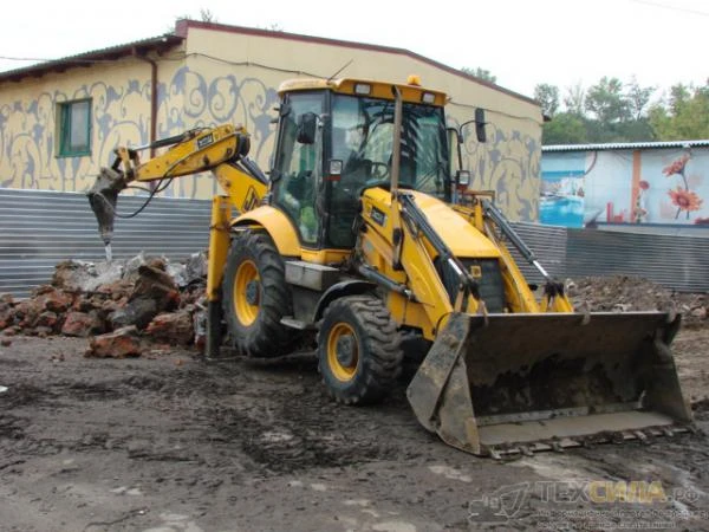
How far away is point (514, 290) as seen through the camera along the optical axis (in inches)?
281

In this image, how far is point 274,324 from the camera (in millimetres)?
8242

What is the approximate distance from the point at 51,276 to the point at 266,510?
29.0 ft

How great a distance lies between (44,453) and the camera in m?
5.60

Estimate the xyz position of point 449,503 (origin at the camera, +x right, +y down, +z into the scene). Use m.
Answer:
(0.58, 1.44, 4.92)

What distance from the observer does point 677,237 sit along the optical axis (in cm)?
1912

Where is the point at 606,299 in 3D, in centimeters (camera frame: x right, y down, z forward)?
(493, 66, 1584)

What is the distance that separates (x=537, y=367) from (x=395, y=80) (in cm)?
1333

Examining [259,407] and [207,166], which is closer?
[259,407]

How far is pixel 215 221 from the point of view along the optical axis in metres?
9.30

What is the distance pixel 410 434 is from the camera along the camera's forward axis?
6.32m

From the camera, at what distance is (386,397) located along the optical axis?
23.0 ft

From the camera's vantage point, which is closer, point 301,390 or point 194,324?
point 301,390

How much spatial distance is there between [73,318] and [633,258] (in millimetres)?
12871

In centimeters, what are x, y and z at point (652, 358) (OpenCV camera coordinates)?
(255, 79, 693)

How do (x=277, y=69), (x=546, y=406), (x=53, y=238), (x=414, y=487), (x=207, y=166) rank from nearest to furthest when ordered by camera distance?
(x=414, y=487) → (x=546, y=406) → (x=207, y=166) → (x=53, y=238) → (x=277, y=69)

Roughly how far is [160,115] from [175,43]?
1475 millimetres

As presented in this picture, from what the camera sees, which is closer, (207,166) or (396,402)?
(396,402)

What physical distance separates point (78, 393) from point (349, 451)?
289 cm

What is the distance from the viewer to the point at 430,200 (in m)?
7.56

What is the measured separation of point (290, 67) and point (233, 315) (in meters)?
9.40

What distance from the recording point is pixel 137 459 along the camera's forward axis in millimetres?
5535

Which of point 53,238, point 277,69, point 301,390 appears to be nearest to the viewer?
point 301,390
